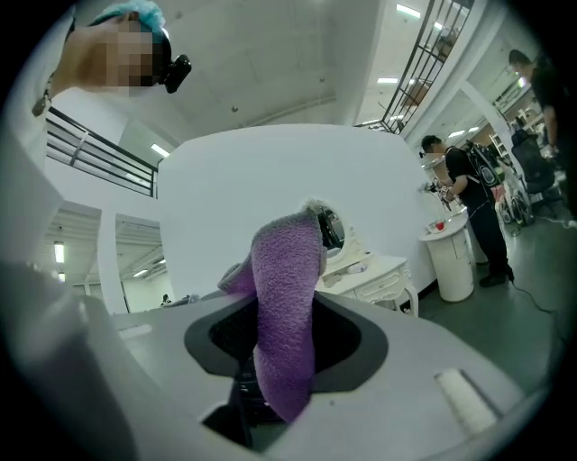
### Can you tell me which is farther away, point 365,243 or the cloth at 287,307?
point 365,243

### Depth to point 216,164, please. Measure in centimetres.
176.0 centimetres

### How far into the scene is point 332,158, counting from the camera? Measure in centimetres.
151.8 centimetres

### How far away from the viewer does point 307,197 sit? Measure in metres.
1.477 metres

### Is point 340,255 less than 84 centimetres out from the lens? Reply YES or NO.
NO

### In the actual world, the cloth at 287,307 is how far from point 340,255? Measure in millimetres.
1381 millimetres

